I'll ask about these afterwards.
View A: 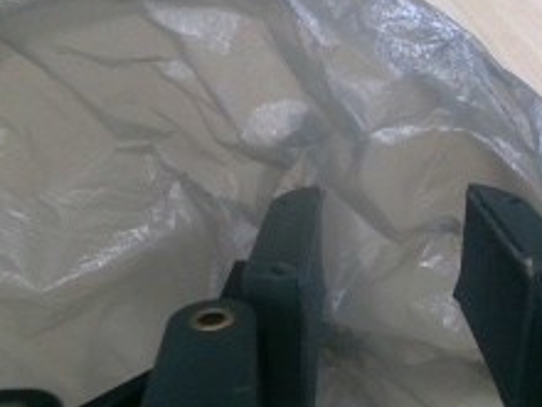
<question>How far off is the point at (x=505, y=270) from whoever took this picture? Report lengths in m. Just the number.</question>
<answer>0.078</answer>
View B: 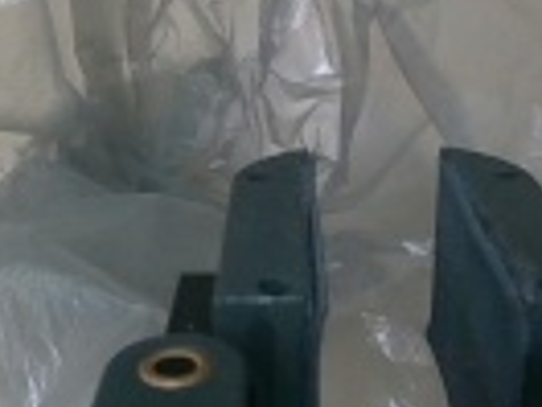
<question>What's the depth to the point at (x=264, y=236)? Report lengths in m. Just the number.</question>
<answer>0.090</answer>
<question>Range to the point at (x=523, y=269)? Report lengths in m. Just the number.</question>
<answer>0.081</answer>
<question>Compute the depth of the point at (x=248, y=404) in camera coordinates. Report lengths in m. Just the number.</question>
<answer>0.073</answer>
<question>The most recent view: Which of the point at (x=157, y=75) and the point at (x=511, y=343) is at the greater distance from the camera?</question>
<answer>point at (x=157, y=75)</answer>
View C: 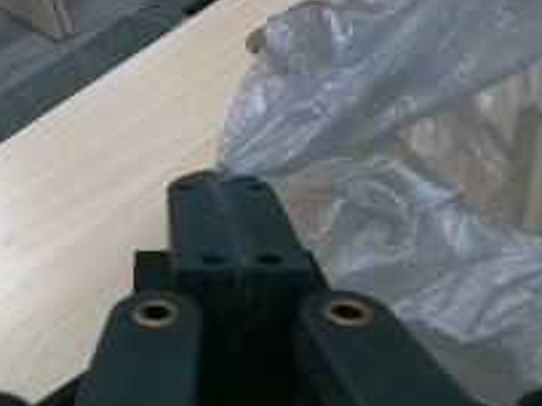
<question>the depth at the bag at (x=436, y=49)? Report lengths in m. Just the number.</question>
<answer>0.156</answer>
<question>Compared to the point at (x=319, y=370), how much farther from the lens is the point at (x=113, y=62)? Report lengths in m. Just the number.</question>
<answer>1.514</answer>
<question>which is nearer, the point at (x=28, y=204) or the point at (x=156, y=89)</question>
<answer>point at (x=28, y=204)</answer>
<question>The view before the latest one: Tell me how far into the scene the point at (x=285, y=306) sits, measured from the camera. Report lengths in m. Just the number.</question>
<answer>0.078</answer>
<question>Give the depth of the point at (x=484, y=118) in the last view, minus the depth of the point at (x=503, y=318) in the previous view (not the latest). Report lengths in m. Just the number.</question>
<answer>0.080</answer>
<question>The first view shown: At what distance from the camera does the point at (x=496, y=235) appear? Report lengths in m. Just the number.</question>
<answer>0.080</answer>
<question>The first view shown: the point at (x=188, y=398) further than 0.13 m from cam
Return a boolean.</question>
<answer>false</answer>
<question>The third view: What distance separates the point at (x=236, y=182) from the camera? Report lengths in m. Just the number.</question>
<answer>0.117</answer>
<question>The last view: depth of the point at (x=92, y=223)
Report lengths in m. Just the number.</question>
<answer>0.341</answer>
